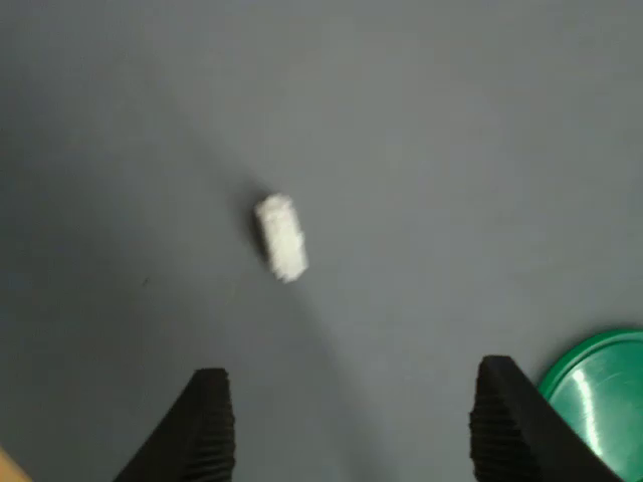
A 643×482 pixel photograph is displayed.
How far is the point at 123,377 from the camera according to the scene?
0.234 m

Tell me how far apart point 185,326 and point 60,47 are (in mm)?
108

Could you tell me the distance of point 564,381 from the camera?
268 mm

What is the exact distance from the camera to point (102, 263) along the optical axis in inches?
8.82

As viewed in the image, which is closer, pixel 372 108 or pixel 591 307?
pixel 372 108

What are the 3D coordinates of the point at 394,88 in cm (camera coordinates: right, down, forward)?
(2.7, -5.7, 23.0)

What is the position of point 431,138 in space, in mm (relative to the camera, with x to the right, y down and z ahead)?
(42, -40, 237)

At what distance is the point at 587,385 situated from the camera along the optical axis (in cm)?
27.0

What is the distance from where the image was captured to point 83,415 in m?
0.235

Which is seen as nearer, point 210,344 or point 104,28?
point 104,28

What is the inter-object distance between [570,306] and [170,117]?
0.181 m

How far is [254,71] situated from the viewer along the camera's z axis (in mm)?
220

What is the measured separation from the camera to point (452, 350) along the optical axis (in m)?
0.257

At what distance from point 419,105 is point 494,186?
0.149 feet

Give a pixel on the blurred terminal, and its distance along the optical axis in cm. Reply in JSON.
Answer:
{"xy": [281, 236], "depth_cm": 21.2}

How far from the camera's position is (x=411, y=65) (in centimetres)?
23.0

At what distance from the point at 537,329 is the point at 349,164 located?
0.360ft

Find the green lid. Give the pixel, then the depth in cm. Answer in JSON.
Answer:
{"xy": [599, 391], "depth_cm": 27.2}
